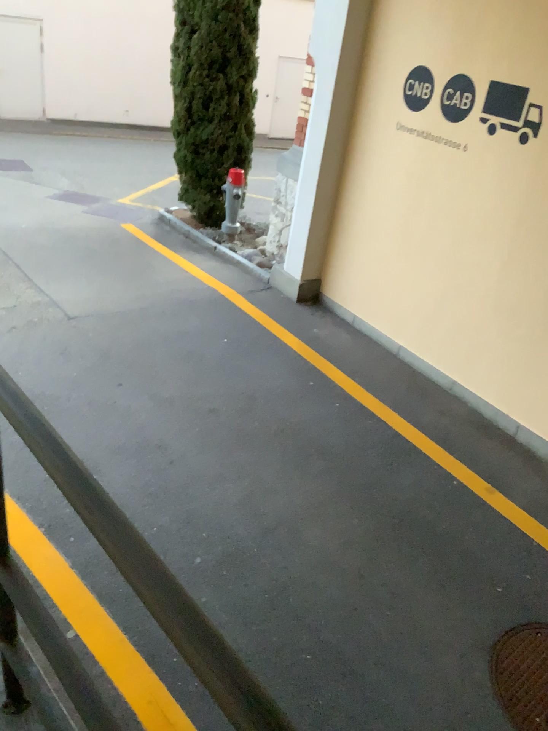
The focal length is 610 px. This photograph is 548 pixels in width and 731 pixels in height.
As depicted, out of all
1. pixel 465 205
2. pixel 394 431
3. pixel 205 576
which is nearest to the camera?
pixel 205 576

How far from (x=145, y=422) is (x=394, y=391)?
192cm

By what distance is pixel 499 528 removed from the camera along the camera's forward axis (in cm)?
353

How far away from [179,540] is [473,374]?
8.85 ft

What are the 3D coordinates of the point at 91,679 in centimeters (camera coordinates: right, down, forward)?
(-30, 53, 100)

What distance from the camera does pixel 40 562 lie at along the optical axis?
1.17m

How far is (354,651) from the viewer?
2693 mm

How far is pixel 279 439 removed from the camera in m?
3.98

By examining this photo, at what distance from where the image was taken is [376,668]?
264 centimetres

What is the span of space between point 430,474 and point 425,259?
1848 millimetres

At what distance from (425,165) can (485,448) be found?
2.24 m

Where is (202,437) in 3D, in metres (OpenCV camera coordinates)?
(-0.45, 0.50, 3.88)

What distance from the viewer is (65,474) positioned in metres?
0.78

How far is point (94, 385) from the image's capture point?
4203mm

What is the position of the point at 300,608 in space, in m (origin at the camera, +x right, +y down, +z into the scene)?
(0.12, 1.17, 2.85)

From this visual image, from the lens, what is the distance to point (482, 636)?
113 inches

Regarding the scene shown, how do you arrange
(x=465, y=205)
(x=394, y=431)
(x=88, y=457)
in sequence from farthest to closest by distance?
(x=465, y=205), (x=394, y=431), (x=88, y=457)

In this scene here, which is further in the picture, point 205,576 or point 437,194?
point 437,194

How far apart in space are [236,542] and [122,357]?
77.7 inches

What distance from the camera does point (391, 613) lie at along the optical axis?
2898 millimetres

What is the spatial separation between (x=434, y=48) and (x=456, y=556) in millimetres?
3649

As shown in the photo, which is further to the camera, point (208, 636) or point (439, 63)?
point (439, 63)
